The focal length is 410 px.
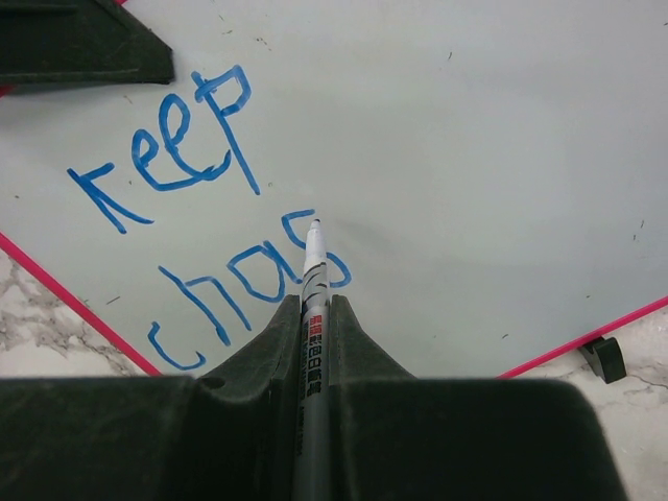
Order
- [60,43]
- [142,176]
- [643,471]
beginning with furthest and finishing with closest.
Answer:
[643,471]
[142,176]
[60,43]

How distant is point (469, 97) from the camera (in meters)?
0.179

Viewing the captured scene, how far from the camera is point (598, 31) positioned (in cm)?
17.3

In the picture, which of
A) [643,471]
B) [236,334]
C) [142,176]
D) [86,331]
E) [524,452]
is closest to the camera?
[524,452]

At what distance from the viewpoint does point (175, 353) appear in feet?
0.747

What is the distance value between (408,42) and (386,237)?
0.289 ft

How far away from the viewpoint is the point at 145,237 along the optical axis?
0.636 ft

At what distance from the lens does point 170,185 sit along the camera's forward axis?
0.602 feet

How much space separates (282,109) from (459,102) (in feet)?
0.255

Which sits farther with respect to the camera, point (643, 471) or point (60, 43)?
point (643, 471)

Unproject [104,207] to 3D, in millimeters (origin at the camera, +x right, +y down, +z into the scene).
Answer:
(-106, -21, 185)

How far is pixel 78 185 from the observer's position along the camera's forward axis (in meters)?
0.179

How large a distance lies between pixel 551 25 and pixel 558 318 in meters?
0.159

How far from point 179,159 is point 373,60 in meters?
0.093

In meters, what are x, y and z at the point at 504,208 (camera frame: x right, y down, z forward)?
(0.084, -0.022, 0.205)

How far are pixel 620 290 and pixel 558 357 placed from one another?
0.200ft

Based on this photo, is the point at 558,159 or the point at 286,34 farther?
the point at 558,159

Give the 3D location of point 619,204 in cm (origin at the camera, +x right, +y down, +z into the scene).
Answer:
(14.7, -2.5, 21.1)

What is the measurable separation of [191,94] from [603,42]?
0.580ft

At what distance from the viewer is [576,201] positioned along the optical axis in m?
0.207

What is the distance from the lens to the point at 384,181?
0.633 feet

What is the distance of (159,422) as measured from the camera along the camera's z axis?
3.4cm

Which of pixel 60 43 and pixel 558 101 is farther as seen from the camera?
pixel 558 101
